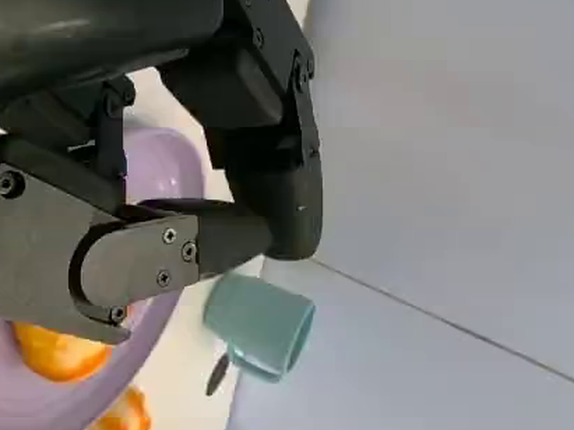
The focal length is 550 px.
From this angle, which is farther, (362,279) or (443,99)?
(362,279)

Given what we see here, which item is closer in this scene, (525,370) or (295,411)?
(525,370)

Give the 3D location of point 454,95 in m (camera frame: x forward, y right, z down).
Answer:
(0.511, 0.151, -0.110)

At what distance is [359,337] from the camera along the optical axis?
0.668m

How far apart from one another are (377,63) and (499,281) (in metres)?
0.244

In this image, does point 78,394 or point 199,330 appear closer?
point 78,394

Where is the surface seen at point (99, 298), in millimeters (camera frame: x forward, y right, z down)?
(99, -34, 15)

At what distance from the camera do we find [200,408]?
67.6 centimetres

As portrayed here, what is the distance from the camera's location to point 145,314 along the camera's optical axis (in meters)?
0.399

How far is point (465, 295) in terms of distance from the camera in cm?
58.6

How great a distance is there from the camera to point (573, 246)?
520 millimetres

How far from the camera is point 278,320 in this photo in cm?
53.1

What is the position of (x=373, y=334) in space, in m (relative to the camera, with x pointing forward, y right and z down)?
(0.656, 0.097, 0.136)

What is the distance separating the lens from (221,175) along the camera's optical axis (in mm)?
471

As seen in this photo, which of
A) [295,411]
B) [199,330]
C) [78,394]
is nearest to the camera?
[78,394]

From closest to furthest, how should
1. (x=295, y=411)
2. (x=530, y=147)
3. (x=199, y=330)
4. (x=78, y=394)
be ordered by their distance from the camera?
(x=78, y=394) → (x=530, y=147) → (x=199, y=330) → (x=295, y=411)

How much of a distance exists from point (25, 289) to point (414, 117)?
1.602ft

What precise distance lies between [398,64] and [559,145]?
15.5 cm

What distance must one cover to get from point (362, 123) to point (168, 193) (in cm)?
25.9

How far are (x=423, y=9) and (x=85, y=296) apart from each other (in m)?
0.470

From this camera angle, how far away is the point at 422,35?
0.501m

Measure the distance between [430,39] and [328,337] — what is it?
369 millimetres

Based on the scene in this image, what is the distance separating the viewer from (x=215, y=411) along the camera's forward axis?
748 mm
